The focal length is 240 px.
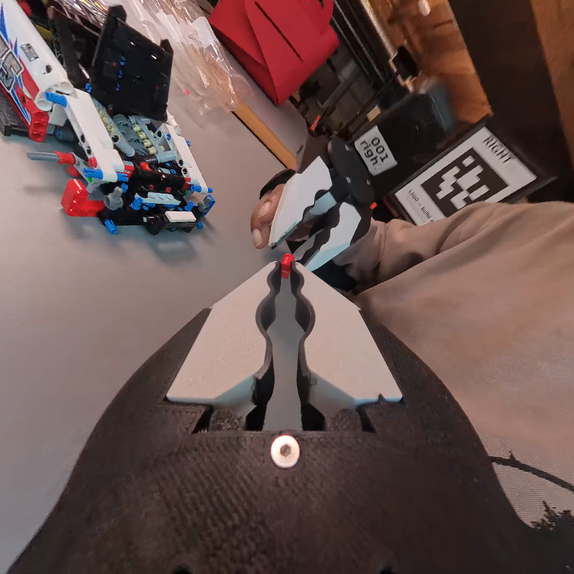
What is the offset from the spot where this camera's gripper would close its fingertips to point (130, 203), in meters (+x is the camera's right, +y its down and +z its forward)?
(-0.112, -0.045, 0.020)

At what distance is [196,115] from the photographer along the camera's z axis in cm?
38.7

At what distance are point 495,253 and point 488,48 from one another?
4.64m

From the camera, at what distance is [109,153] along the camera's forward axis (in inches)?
6.12

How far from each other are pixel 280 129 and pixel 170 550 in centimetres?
81.7

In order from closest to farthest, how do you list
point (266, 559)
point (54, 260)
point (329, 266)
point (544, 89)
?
point (266, 559) < point (54, 260) < point (329, 266) < point (544, 89)

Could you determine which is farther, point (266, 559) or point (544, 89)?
point (544, 89)

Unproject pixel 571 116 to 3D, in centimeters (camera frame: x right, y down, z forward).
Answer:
(362.3, -217.5, 307.1)

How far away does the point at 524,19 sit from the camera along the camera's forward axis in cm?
263.9

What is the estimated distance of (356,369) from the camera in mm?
72

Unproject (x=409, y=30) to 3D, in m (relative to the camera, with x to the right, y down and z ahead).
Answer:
(2.361, -4.956, 4.655)

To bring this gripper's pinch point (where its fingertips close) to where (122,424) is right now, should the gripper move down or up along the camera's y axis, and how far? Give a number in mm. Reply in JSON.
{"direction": "down", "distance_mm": 48}

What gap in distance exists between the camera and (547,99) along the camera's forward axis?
3023 mm

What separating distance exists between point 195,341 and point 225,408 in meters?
0.03

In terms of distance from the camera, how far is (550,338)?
199mm

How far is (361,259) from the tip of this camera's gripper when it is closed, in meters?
0.27

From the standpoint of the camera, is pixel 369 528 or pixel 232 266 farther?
pixel 232 266

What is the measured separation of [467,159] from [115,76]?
0.84m

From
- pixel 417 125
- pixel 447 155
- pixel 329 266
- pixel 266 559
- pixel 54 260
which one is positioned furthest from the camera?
pixel 447 155

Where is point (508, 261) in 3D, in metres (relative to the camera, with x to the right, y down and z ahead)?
(0.249, -0.029, 0.272)

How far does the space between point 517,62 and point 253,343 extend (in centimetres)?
489.5

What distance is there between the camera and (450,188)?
69.9 cm

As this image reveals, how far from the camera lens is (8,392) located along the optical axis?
0.315 feet

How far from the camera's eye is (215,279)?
0.22 m

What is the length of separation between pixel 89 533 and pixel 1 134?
228mm

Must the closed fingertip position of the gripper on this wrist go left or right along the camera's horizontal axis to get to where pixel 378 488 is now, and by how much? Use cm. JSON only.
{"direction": "right", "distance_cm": 1.7}

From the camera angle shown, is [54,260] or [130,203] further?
[130,203]
